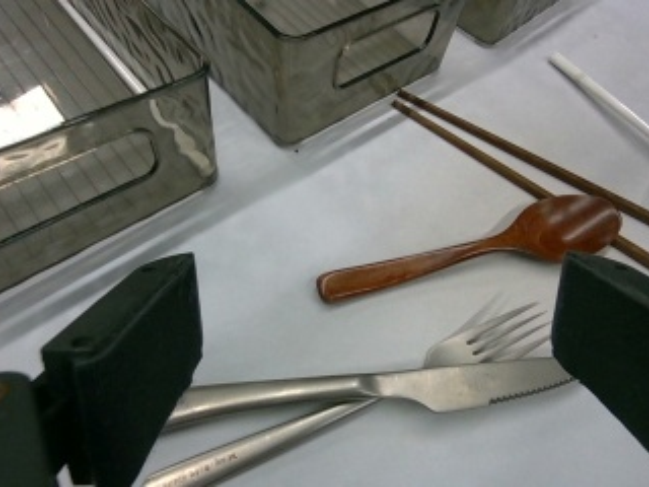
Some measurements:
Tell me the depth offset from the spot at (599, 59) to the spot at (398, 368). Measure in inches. -5.9 inches
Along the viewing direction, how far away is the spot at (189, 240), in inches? 9.1 inches
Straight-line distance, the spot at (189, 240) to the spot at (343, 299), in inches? 3.4 inches
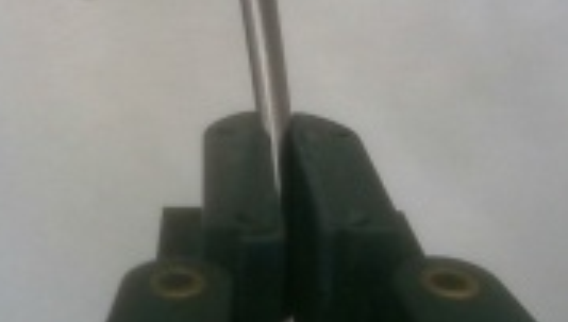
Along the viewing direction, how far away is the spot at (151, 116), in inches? 7.8 inches
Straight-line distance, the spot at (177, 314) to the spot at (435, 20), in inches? 5.9 inches
